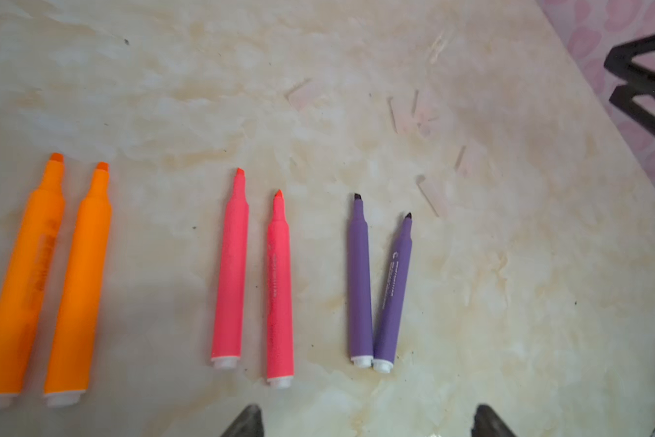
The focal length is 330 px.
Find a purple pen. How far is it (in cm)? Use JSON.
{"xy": [385, 341], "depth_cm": 22.7}
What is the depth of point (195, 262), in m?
0.206
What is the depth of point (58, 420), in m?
0.155
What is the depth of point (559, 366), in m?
0.306
